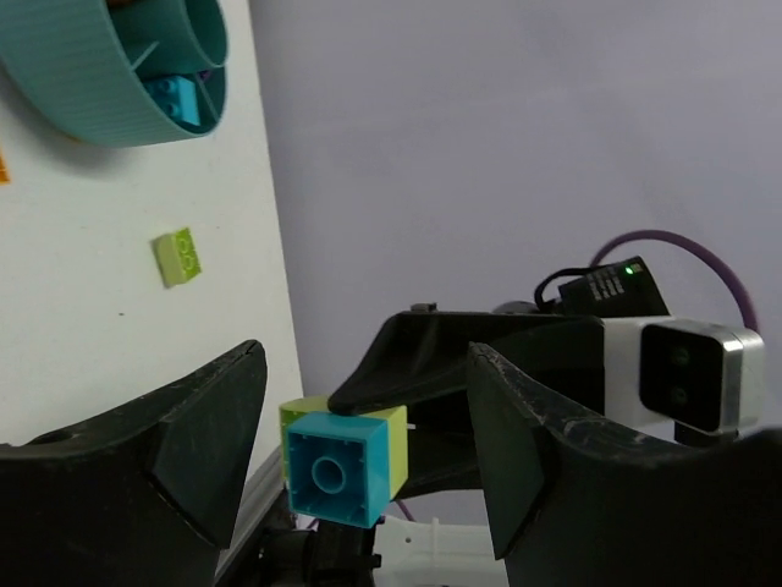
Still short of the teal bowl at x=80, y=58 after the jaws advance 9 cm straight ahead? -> yep
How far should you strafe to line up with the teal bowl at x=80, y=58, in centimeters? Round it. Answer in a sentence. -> For the fingers to line up with the teal bowl at x=80, y=58, the hand should shift 17 cm to the left.
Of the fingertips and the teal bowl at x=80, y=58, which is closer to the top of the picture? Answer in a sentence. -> The teal bowl at x=80, y=58 is nearer the top of the picture than the fingertips.
